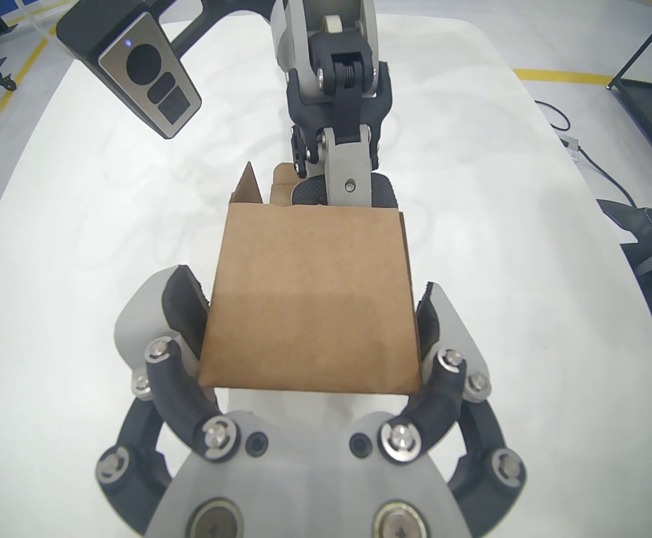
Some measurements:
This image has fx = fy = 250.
The surface at (256, 102) — depth in cm? Answer: 26
Say the depth of the surface at (222, 428). In cm, please. Answer: 6
Give me the range from the camera to the surface at (504, 246). In cm, please. Answer: 20
Looking at this photo, what's the depth of the surface at (312, 61) in cm? Answer: 10
What's the camera's distance to the surface at (71, 95) in cm? Answer: 27
How far are the surface at (222, 428) and the surface at (504, 246) from each other in cm? Answer: 24
Which is closer to where the photo was taken from, the surface at (74, 387) or the surface at (396, 239)? Answer: surface at (396, 239)
